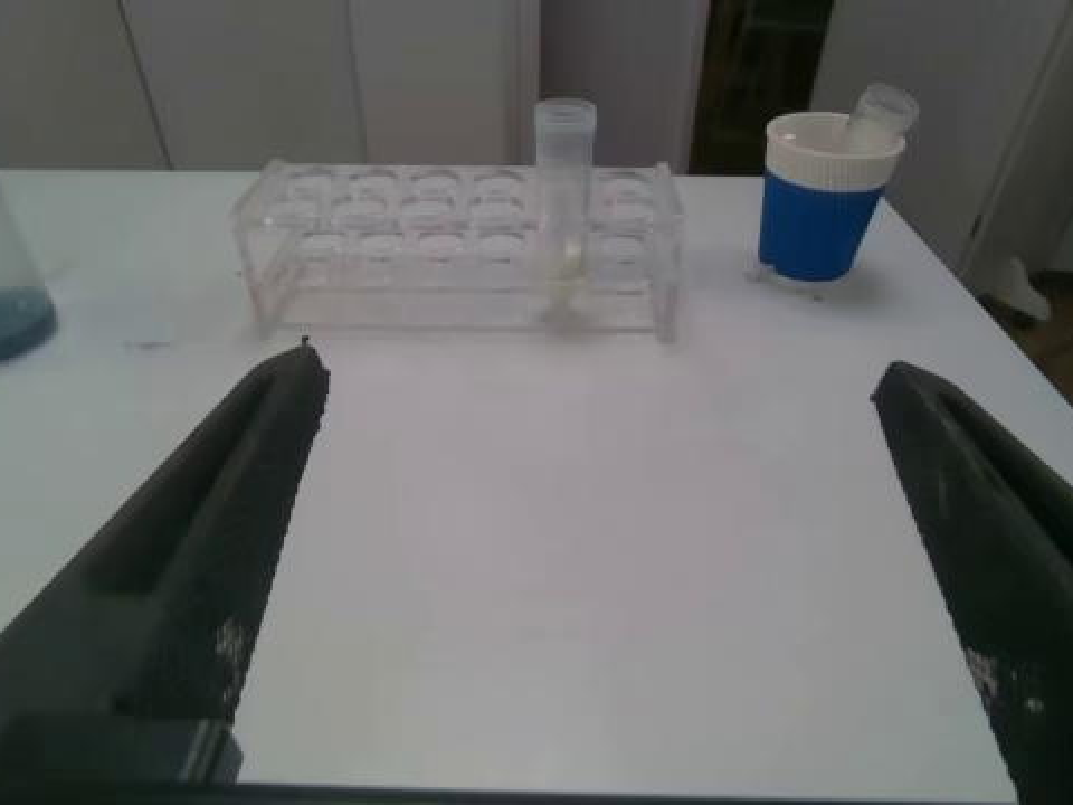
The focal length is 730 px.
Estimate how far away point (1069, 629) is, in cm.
7.7
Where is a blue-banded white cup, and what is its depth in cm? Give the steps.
Pixel: (825, 182)
Opposite edges: (825, 281), (837, 116)
Size in pixels = √((837 − 825)² + (281 − 116)²) = 165 px
Actual size ≈ 10.0 cm
Depth = focal length × actual size ÷ size in pixels = 730 × 10.0 ÷ 165 = 44.2 cm
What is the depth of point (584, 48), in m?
1.172
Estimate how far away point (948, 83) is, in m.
1.399
